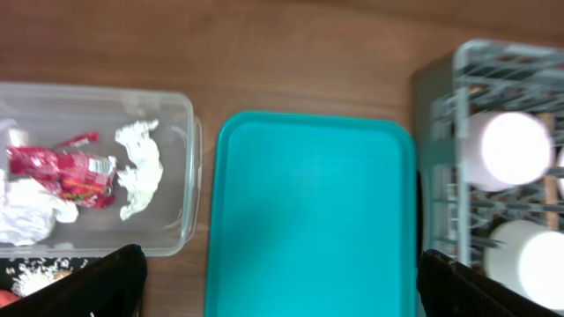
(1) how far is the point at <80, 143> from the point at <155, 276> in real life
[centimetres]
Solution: 21.4 cm
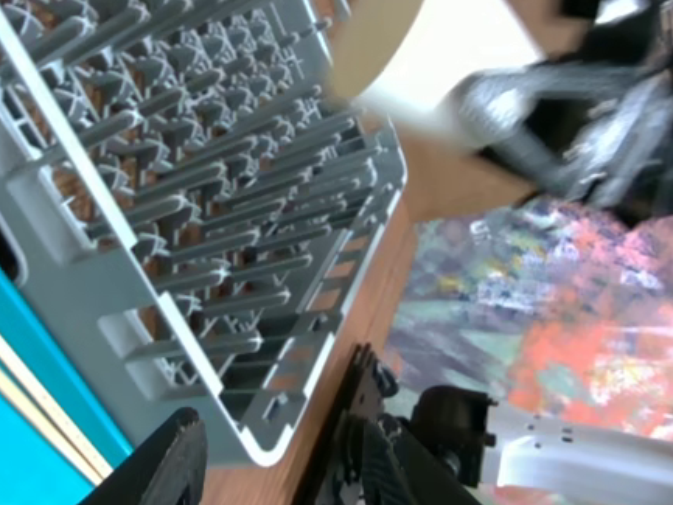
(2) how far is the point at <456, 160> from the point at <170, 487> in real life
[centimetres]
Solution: 93.2 cm
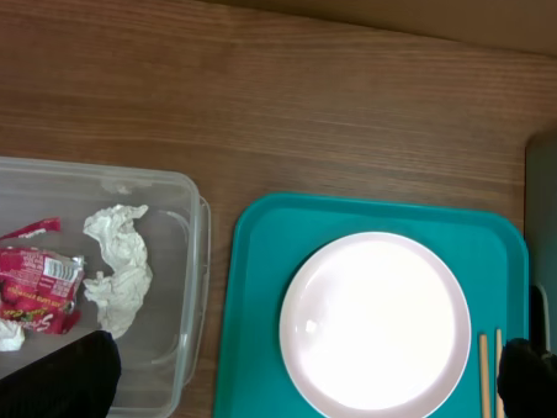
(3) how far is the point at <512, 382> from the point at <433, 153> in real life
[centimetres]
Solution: 37.5 cm
